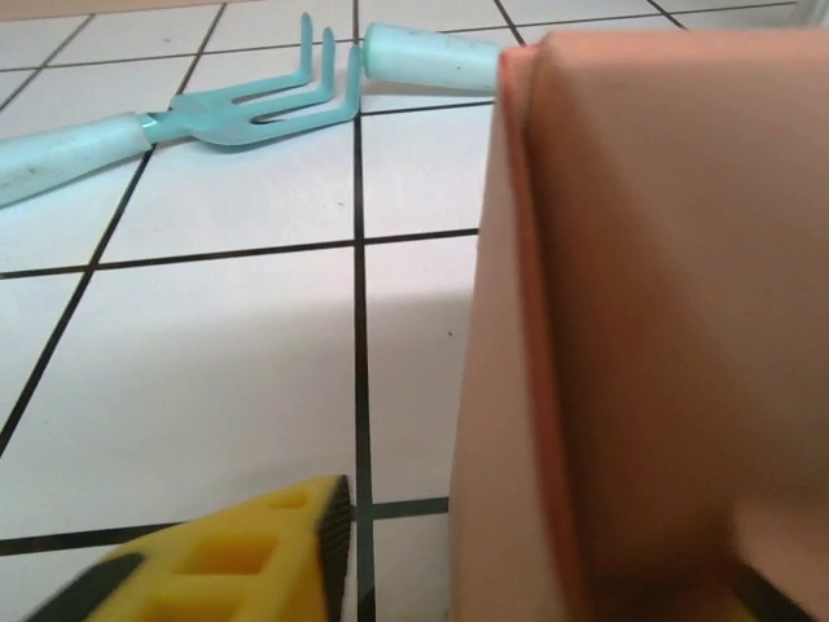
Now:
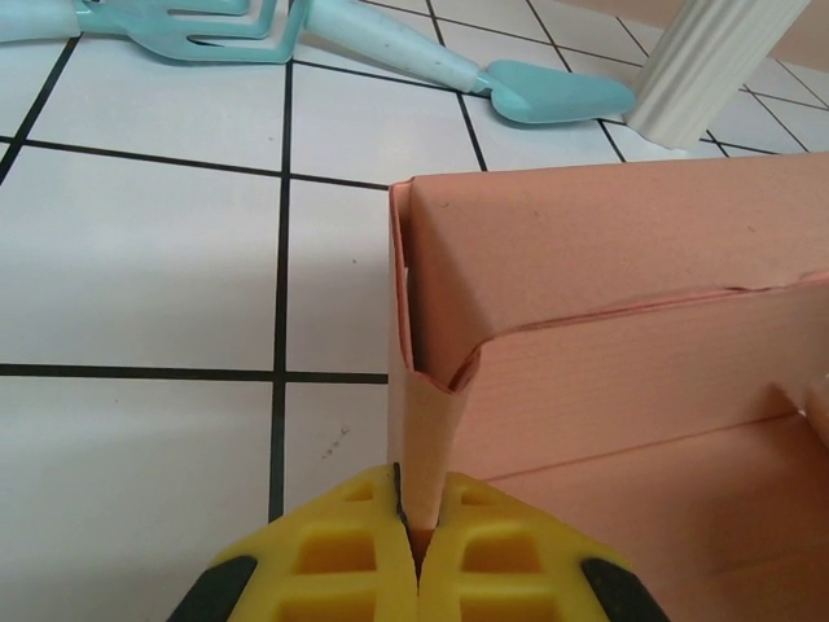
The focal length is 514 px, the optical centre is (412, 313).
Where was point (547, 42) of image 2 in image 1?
[656, 13]
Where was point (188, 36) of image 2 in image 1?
[252, 119]
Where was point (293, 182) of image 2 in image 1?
[367, 247]
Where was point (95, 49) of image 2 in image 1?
[163, 159]
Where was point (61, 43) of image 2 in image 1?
[138, 160]
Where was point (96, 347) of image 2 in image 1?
[154, 496]
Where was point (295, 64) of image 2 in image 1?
[364, 116]
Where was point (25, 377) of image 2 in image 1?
[77, 546]
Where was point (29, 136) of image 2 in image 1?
[101, 260]
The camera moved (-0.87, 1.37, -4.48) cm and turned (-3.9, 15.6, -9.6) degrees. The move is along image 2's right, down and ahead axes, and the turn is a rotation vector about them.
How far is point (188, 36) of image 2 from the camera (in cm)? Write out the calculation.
In image 1: (252, 119)
Lens distortion: small
Without the rotation = (252, 119) rotated by (3.9, -15.6, 9.6) degrees = (118, 8)
Shift in x = 118 - 188 = -70 px
Pixels from centre = 118 - 412 = -294 px
Depth = (focal length · move right - pixels from centre · move ahead) / shift = (514 · (-0.87) - (-294) · (-4.48)) / (-70) = (-447.18 - 1317.12) / (-70) = -1764.3 / (-70) = 25.2 cm
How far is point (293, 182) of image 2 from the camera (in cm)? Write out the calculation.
In image 1: (367, 247)
Lens distortion: small
Without the rotation = (367, 247) rotated by (3.9, -15.6, 9.6) degrees = (234, 186)
Shift in x = 234 - 293 = -59 px
Pixels from centre = 234 - 412 = -178 px
Depth = (focal length · move right - pixels from centre · move ahead) / shift = (514 · (-0.87) - (-178) · (-4.48)) / (-59) = (-447.18 - 797.44) / (-59) = -1244.62 / (-59) = 21.1 cm
